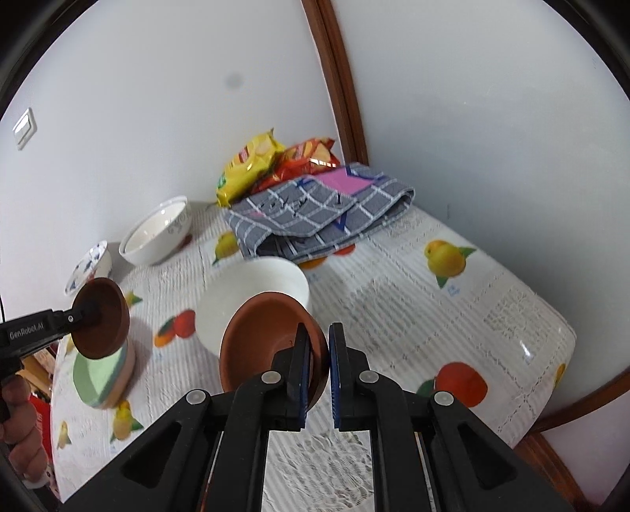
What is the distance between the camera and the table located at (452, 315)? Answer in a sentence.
Seen from the camera, the table located at (452, 315) lies at a depth of 22.6 centimeters.
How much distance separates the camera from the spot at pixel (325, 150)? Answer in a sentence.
From the viewpoint of this photo, the spot at pixel (325, 150) is 44.1 centimeters away.
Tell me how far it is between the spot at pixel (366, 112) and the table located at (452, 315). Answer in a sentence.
The 3D distance between the spot at pixel (366, 112) and the table located at (452, 315) comes to 53.0 centimeters.
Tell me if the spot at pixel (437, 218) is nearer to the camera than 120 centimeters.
Yes
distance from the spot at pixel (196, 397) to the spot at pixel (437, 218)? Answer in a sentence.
In the real scene, the spot at pixel (196, 397) and the spot at pixel (437, 218) are separated by 55.7 centimeters, point to point.
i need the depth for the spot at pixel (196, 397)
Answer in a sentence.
From where the picture was taken, the spot at pixel (196, 397) is about 6.4 centimeters away.
